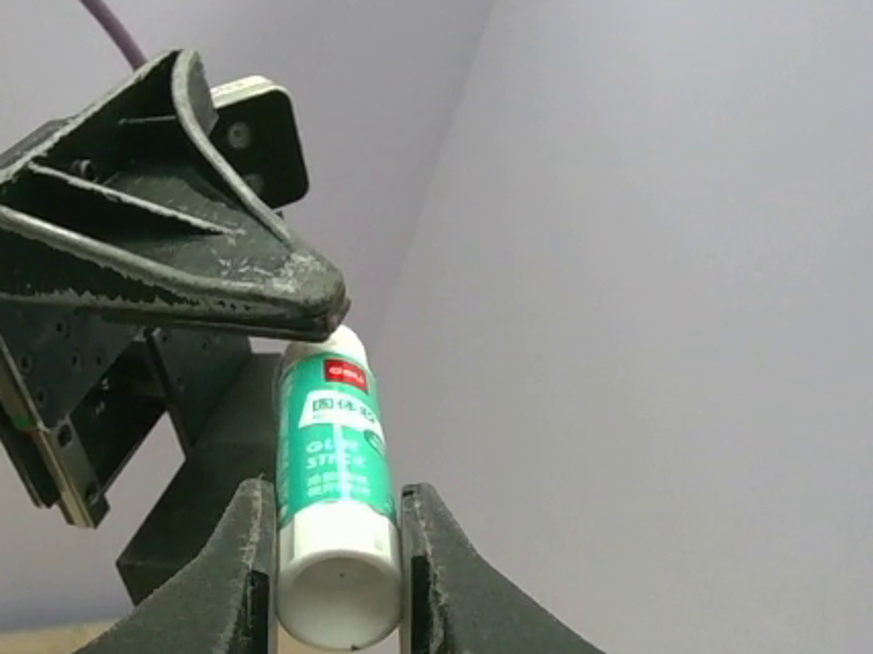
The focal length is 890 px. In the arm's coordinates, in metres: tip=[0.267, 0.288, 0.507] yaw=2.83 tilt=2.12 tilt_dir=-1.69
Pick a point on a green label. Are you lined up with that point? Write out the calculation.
Green label: pixel (334, 466)
Going straight down, the gripper lands at: (342, 563)
Gap right in the image ≈ -0.007 m
Gap up in the image ≈ -0.008 m, after correcting for the viewing angle (in raw pixels, the point is above the landing spot)
Image right, in the arm's axes = (cos(yaw), sin(yaw)) = (cos(2.83), sin(2.83)) = (-0.952, 0.307)
Image up, in the arm's axes = (-sin(yaw), cos(yaw)) = (-0.307, -0.952)
Move = gap right · image right + gap up · image up = -0.007 · (-0.952, 0.307) + (-0.008) · (-0.307, -0.952) = (0.009, 0.005) m
Target = tip + move = (0.267, 0.288) + (0.009, 0.005) = (0.276, 0.293) m
Distance to move = √(0.009² + 0.005²) = 0.010 m
Lined up (within 0.02 m)? 0.010 < 0.02, so yes
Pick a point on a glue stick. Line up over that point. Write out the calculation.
Glue stick: pixel (340, 573)
Going straight down, the gripper lands at: (342, 563)
Gap right in the image ≈ -0.004 m
Gap up in the image ≈ -0.034 m
Image right, in the arm's axes = (cos(yaw), sin(yaw)) = (cos(2.83), sin(2.83)) = (-0.952, 0.307)
Image up, in the arm's axes = (-sin(yaw), cos(yaw)) = (-0.307, -0.952)
Move = gap right · image right + gap up · image up = -0.004 · (-0.952, 0.307) + (-0.034) · (-0.307, -0.952) = (0.014, 0.031) m
Target = tip + move = (0.267, 0.288) + (0.014, 0.031) = (0.281, 0.319) m
Distance to move = √(0.014² + 0.031²) = 0.034 m
Lined up already (within 0.02 m)? 0.034 ≥ 0.02, so no
